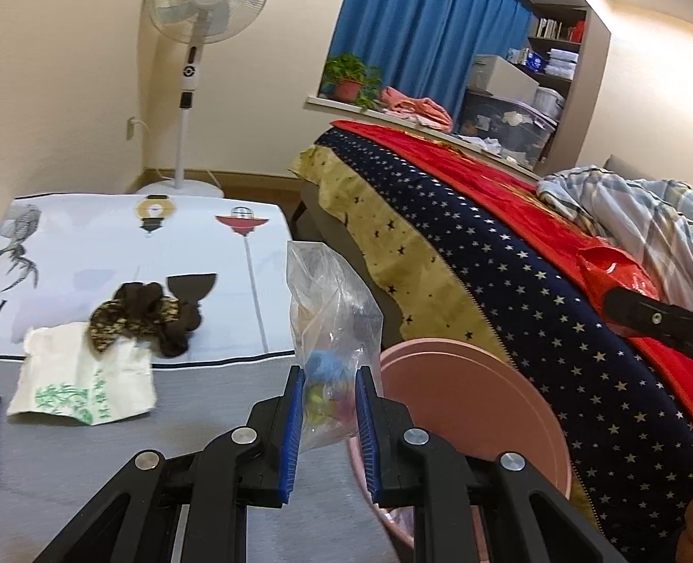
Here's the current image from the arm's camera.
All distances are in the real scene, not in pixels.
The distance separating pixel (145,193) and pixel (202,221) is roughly 0.934 m.
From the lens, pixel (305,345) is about 0.120 m away.
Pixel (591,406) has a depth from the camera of 0.241 m.
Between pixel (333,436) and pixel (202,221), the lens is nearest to pixel (333,436).
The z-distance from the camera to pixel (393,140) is 0.756 m.
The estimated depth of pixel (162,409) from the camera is 0.189 m.
